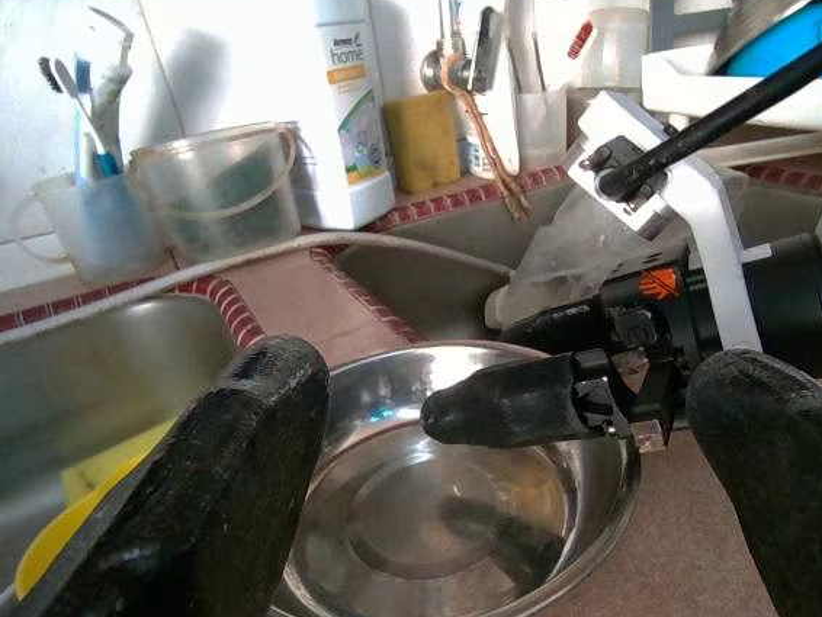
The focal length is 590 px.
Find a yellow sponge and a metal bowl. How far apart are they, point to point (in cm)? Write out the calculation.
Yellow sponge: at (421, 125), depth ≈ 57.5 cm
Metal bowl: at (430, 545), depth ≈ 19.9 cm
Difference in the image plane ≈ 27.4 cm
Depth difference = 57.5 - 19.9 = 37.6 cm
Total distance = sqrt(difference in the image plane^2 + depth difference^2) = sqrt(27.4^2 + 37.6^2) = 46.5 cm
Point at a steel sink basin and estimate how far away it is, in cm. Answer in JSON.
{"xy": [84, 385], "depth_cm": 44.4}
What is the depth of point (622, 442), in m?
0.185
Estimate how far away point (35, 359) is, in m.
0.421
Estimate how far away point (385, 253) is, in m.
0.526
